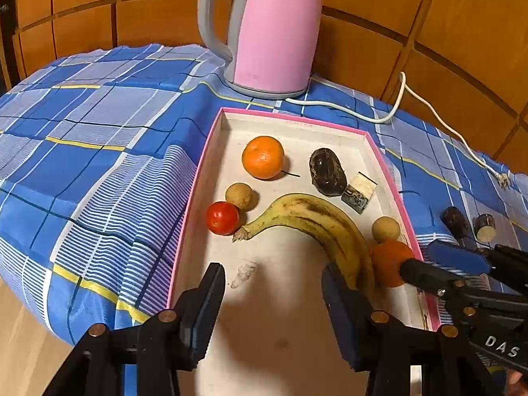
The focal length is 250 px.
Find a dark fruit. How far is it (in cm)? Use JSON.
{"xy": [326, 171], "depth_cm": 22.1}
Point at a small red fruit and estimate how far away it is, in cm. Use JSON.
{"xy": [221, 216], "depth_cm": 17.9}
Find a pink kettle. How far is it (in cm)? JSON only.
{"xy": [275, 17], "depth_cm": 26.1}
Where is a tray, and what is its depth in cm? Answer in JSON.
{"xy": [273, 377], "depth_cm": 13.0}
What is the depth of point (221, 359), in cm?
13.2
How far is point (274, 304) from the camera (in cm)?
16.4
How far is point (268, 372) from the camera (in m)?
0.132
